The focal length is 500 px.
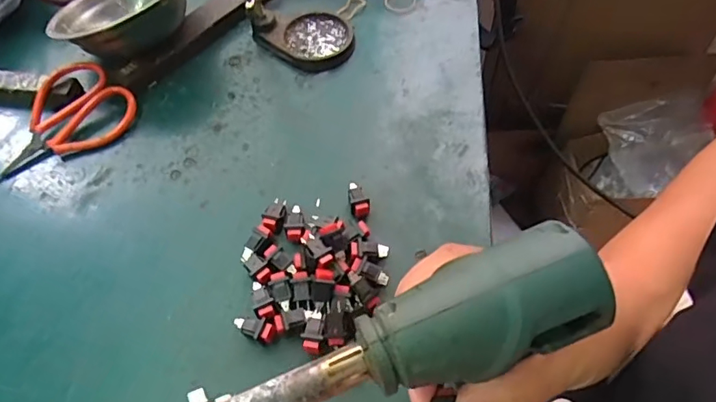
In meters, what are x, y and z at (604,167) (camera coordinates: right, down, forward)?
(0.476, -0.064, 0.966)

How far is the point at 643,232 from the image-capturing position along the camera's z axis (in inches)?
10.51

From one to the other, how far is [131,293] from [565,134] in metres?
0.887

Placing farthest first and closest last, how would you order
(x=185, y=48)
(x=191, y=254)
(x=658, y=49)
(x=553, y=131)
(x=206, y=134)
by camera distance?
(x=553, y=131), (x=658, y=49), (x=185, y=48), (x=206, y=134), (x=191, y=254)

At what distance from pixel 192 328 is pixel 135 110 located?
0.203 metres

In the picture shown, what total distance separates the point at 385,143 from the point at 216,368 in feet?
0.672

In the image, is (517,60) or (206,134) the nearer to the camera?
(206,134)

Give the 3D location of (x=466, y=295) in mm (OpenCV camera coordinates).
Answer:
(36, 32, 168)

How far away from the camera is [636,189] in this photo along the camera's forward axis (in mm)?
901

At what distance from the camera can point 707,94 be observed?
923 millimetres

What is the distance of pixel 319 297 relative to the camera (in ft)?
1.057

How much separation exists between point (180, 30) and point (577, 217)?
78.0 centimetres

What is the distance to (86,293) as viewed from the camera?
0.338 metres

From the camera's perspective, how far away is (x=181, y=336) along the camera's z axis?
32.0cm

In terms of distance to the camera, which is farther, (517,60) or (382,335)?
(517,60)

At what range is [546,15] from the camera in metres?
0.794

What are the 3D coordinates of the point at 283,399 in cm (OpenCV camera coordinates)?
(-2.4, 6.3, 16.0)

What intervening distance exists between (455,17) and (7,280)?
42.6cm

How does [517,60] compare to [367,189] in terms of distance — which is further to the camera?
[517,60]

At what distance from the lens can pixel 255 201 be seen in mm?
374

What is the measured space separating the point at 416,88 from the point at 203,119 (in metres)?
0.183

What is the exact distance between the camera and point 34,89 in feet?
1.371

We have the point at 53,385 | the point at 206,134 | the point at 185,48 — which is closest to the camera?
the point at 53,385
